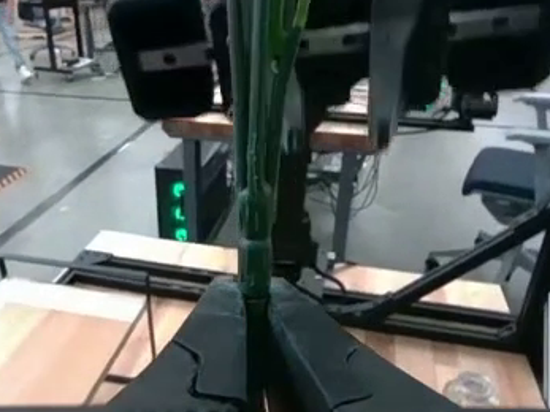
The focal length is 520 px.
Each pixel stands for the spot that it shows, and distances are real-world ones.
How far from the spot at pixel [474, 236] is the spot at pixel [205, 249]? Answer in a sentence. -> The actual distance between the spot at pixel [205, 249] and the spot at pixel [474, 236] is close to 223.0cm.
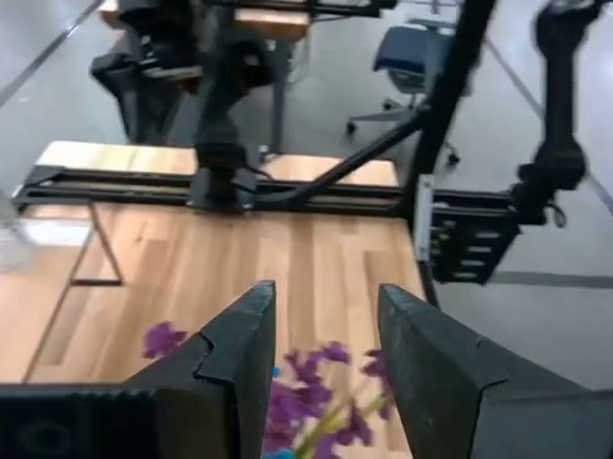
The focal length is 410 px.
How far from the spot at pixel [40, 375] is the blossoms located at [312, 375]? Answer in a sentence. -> The actual distance between the blossoms located at [312, 375] and the spot at pixel [40, 375] is close to 37.2cm.
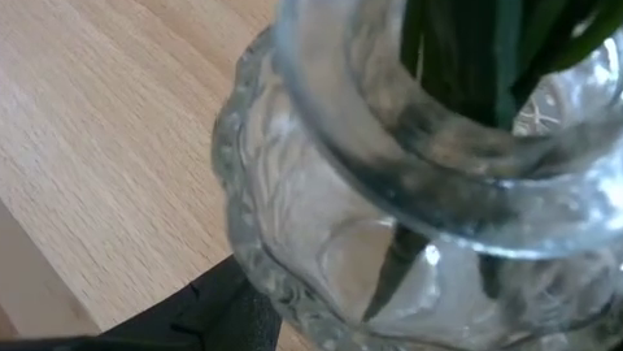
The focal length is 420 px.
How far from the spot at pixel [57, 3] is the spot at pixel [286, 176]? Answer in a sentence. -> The actual distance between the spot at pixel [286, 176] and the spot at pixel [57, 3] is close to 37.5cm.
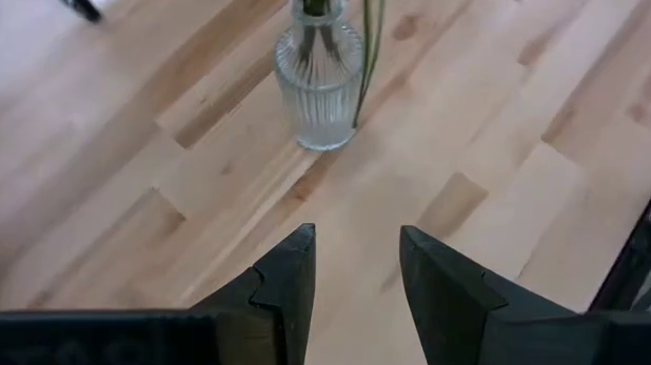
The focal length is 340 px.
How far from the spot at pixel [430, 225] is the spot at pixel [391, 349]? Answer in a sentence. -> The actual distance between the spot at pixel [391, 349] and the spot at pixel [430, 225] is close to 9.5cm.
